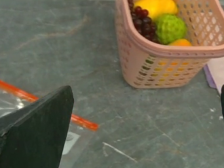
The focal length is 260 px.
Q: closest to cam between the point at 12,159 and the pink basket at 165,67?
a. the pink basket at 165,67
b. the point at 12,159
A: b
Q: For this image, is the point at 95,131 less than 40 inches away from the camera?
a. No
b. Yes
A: b
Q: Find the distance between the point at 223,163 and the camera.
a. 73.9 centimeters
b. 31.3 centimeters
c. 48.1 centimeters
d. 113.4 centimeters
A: c
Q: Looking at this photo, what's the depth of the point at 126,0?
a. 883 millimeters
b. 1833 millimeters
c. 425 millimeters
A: c
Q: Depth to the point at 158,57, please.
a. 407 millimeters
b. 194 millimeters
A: a
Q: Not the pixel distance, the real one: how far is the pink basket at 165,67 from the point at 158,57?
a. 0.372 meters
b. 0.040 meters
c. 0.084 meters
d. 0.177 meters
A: b
